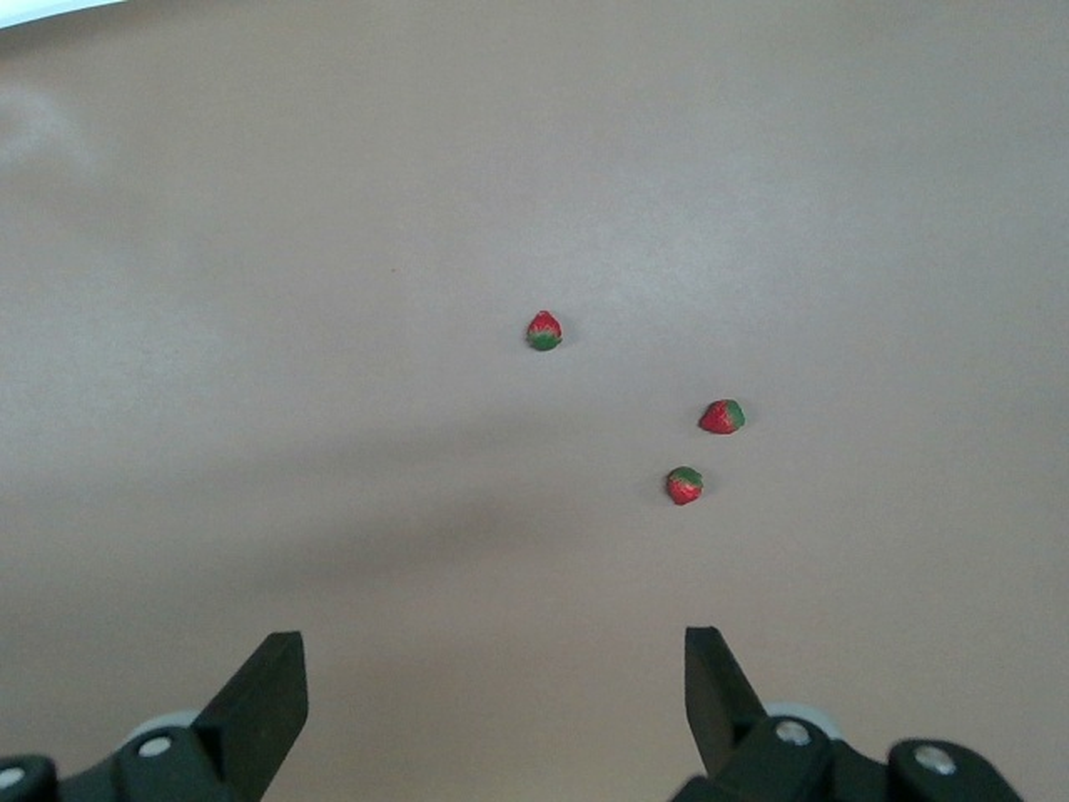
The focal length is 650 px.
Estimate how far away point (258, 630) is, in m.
0.657
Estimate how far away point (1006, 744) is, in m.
0.652
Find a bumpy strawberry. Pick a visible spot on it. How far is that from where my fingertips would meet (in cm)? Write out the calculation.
Where the fingertips would meet: at (496, 639), depth ≈ 16.4 cm
Bumpy strawberry: at (722, 418), depth ≈ 60.2 cm
Ahead = object depth − fingertip depth = 60.2 − 16.4 = 43.8 cm
Right of the fingertips ≈ 18.2 cm
Down from the fingertips ≈ -4.6 cm
Straight-line distance = √(ahead² + right² + down²) = √(43.8² + 18.2² + (-4.6)²) = 47.7 cm
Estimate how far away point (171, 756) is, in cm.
10.2
